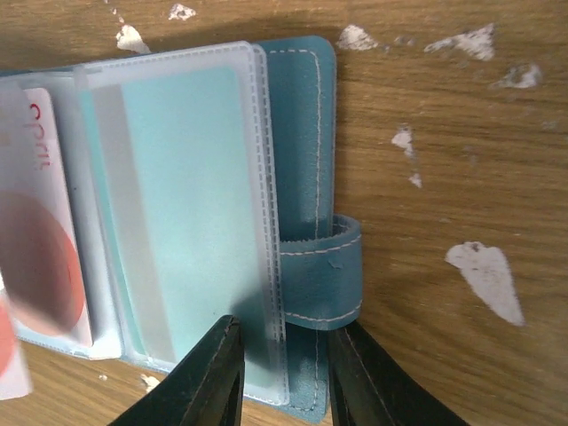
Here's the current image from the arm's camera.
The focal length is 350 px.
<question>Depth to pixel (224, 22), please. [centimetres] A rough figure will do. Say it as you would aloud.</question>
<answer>nine centimetres</answer>
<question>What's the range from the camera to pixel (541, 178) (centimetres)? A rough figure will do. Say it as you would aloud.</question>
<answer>seven centimetres</answer>
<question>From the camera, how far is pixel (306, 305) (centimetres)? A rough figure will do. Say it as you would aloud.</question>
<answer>eight centimetres</answer>
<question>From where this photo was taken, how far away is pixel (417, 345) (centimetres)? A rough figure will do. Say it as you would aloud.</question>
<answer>nine centimetres</answer>
